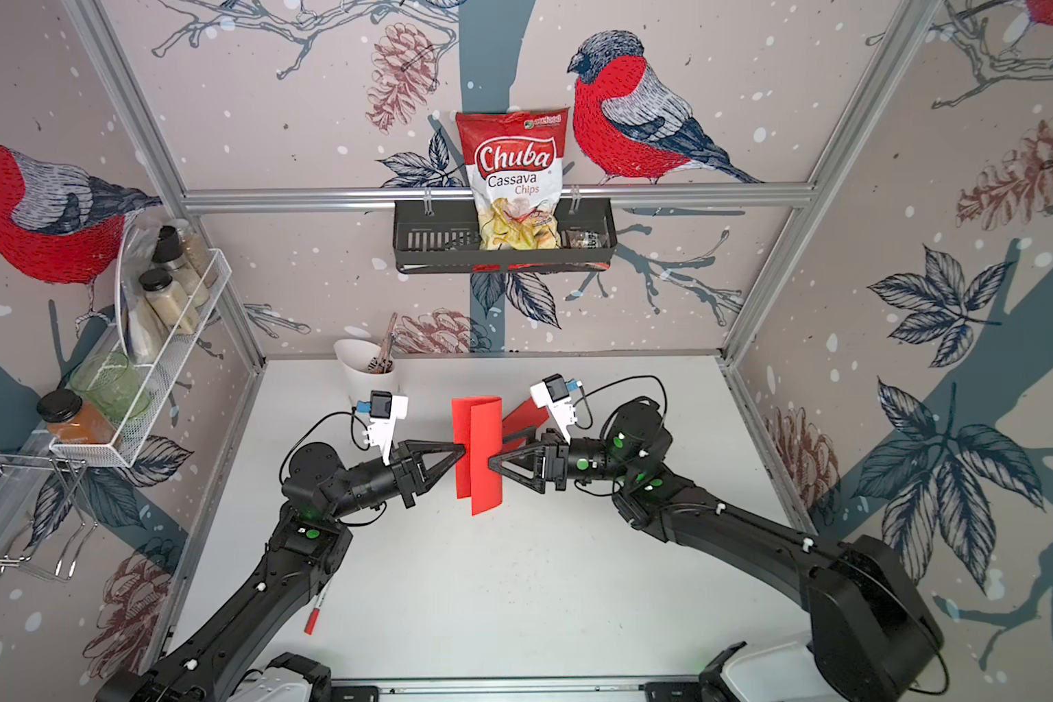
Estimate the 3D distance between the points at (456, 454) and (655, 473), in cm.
26.4
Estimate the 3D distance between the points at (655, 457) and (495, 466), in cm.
19.7
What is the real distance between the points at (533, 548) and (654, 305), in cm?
66.4
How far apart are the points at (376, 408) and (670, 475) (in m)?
0.396
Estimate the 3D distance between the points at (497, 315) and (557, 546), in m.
0.568
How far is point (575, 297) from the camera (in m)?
1.189
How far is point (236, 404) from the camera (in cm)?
120.6
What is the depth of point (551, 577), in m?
0.887
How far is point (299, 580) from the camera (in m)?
0.548
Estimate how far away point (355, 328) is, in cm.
122.3
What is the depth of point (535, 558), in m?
0.904
